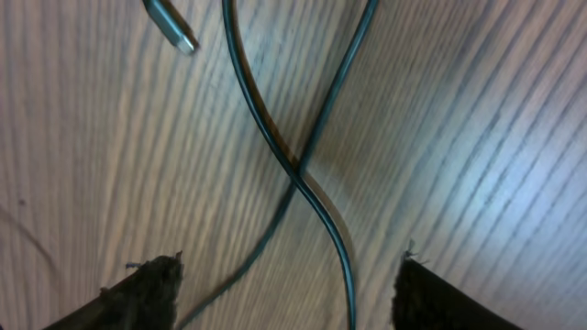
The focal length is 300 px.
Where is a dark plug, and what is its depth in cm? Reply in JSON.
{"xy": [184, 36], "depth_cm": 15.3}
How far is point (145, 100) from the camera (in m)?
0.17
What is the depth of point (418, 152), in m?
0.16
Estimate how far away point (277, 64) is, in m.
0.15
